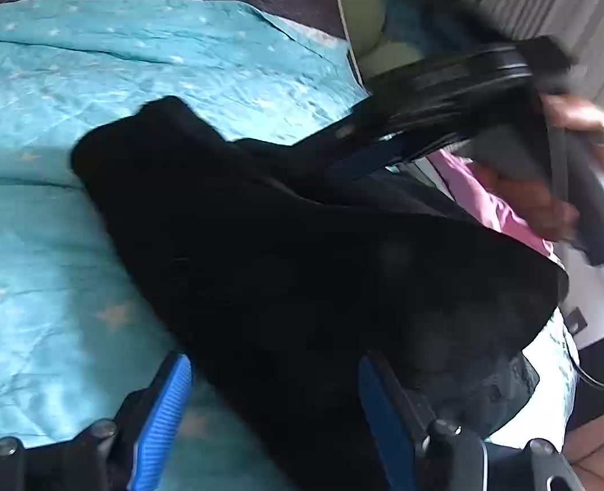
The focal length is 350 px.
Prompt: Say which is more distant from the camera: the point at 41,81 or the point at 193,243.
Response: The point at 41,81 lies farther out.

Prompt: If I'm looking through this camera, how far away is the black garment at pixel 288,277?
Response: Maybe 6.9 inches.

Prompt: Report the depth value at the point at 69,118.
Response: The point at 69,118 sits about 11.8 inches away.

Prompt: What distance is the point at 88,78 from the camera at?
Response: 14.8 inches or so.

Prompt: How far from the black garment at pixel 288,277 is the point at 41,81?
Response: Estimated: 17.8 inches.

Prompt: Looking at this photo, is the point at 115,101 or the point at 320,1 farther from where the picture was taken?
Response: The more distant is the point at 320,1.

